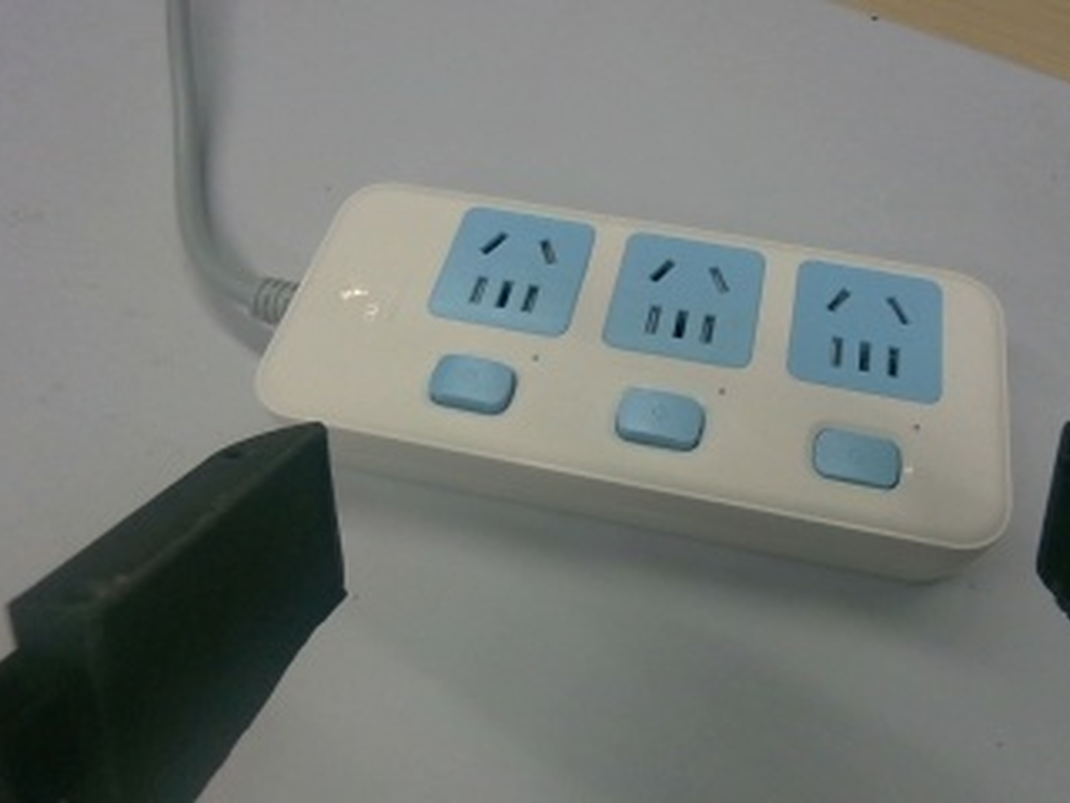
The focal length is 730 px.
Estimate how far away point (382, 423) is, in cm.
15.7
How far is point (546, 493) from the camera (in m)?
0.164
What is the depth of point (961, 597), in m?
0.167
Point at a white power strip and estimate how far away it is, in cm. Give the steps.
Pixel: (653, 379)
Edges: (284, 316), (1006, 436)
Size in pixels = √((1006 − 284)² + (436 − 316)²) = 732 px
Actual size ≈ 16.4 cm
Depth = focal length × actual size / size in pixels = 730 × 16.4 / 732 = 16.4 cm
